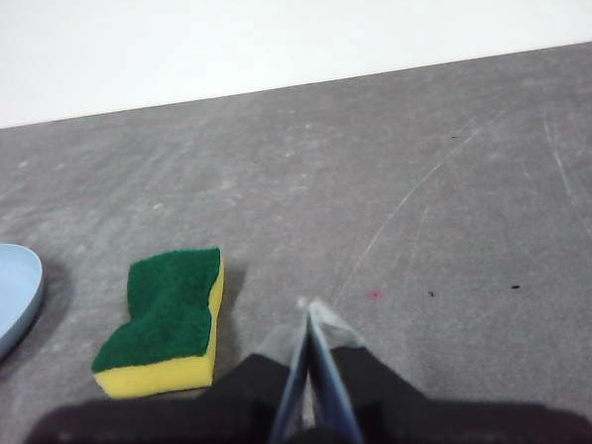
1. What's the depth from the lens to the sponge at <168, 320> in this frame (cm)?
I'd say 27 centimetres.
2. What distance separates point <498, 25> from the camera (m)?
About 0.68 metres from the camera.
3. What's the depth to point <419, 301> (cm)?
29 centimetres, roughly.
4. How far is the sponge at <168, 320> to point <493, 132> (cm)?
Around 39 centimetres.
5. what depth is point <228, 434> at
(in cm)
Somewhere near 5 centimetres.
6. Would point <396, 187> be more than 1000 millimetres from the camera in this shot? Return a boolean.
False
